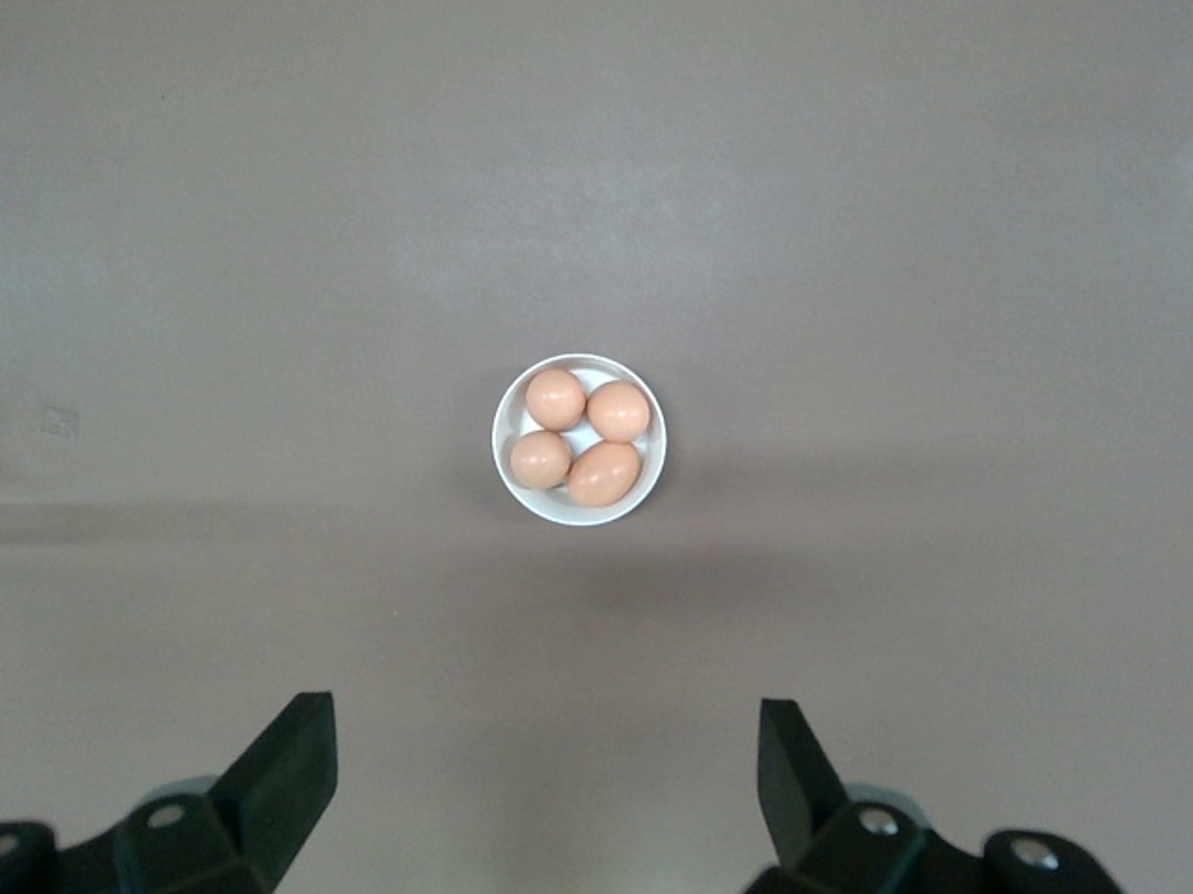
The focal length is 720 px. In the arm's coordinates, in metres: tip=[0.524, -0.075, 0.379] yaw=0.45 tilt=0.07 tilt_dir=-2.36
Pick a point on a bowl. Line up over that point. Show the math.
Bowl: at (580, 440)
Spot straight below the gripper: (613, 469)
Error right in the picture ≈ -0.024 m
Error up in the picture ≈ 0.016 m
Picture right, in the arm's axes = (cos(yaw), sin(yaw)) = (cos(0.45), sin(0.45)) = (0.900, 0.435)
Picture up, in the arm's axes = (-sin(yaw), cos(yaw)) = (-0.435, 0.900)
Move = error right · picture right + error up · picture up = -0.024 · (0.900, 0.435) + 0.016 · (-0.435, 0.900) = (-0.029, 0.004) m
Target = tip + move = (0.524, -0.075) + (-0.029, 0.004) = (0.495, -0.071) m
Distance to move = √((-0.029)² + 0.004²) = 0.029 m
Lined up before the move (within 0.02 m)? 0.029 ≥ 0.02, so no
